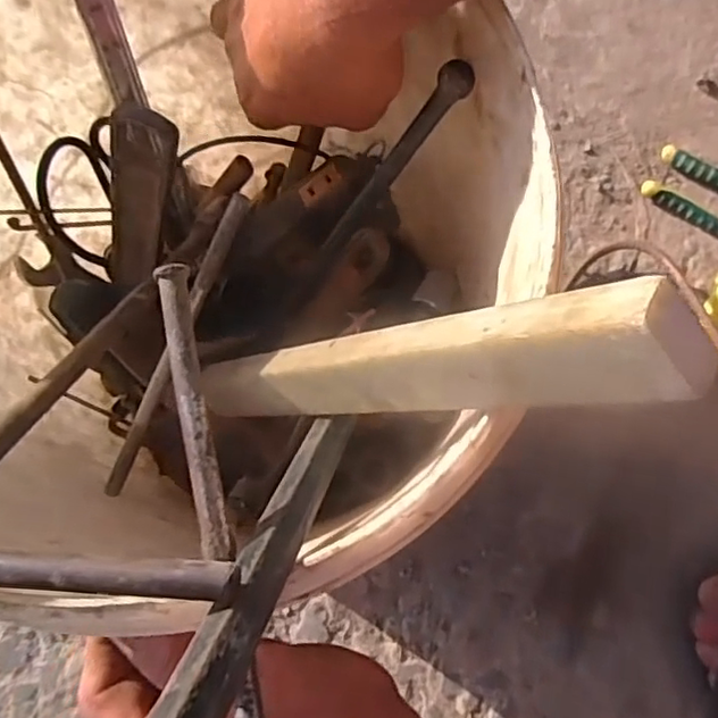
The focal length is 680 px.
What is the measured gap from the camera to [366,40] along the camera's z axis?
24.4 centimetres

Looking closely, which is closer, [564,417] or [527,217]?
[527,217]

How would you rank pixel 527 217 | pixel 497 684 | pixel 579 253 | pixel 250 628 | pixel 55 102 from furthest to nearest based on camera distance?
pixel 579 253 → pixel 497 684 → pixel 55 102 → pixel 527 217 → pixel 250 628

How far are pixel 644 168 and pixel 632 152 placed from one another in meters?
0.02

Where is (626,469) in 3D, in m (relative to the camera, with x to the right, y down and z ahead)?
(0.222, 0.091, 0.556)

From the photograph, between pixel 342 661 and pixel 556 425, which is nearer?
pixel 342 661

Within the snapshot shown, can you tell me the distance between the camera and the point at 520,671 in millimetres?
521

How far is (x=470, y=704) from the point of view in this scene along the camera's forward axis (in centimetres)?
51.9

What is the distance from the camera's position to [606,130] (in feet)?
1.98

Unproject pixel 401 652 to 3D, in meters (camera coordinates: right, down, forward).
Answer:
(0.033, 0.218, 0.528)

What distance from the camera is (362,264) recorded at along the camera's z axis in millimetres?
374

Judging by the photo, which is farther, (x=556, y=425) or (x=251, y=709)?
(x=556, y=425)

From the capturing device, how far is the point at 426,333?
198 mm

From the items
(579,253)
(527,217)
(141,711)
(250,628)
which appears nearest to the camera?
(250,628)

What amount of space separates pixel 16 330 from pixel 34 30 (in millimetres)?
176

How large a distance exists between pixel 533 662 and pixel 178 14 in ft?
1.65

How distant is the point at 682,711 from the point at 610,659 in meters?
0.06

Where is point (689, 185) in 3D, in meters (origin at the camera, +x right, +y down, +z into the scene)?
(0.302, -0.158, 0.587)

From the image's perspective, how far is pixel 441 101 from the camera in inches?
11.05

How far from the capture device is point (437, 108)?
0.930ft

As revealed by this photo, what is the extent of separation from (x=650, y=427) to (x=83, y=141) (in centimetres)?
47.5

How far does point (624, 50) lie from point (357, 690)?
598 mm

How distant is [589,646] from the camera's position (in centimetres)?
52.3
